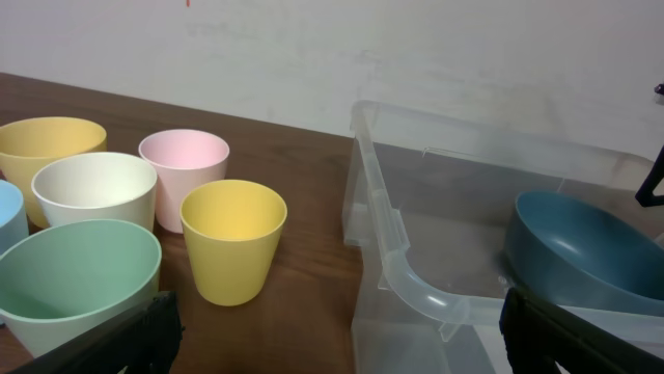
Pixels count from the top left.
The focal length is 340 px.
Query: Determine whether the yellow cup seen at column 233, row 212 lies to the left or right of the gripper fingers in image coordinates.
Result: Left
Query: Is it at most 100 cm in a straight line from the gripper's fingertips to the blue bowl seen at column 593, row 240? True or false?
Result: True
